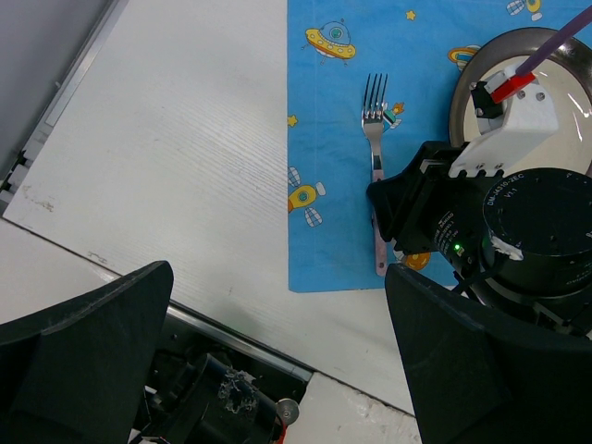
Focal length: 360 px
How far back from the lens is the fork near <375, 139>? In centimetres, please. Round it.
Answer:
39
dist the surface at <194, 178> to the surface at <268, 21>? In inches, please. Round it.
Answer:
7
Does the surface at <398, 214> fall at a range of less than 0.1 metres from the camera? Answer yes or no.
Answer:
no
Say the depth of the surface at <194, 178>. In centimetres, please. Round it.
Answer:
37
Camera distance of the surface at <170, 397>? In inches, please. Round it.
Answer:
10
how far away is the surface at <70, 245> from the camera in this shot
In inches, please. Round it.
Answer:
14
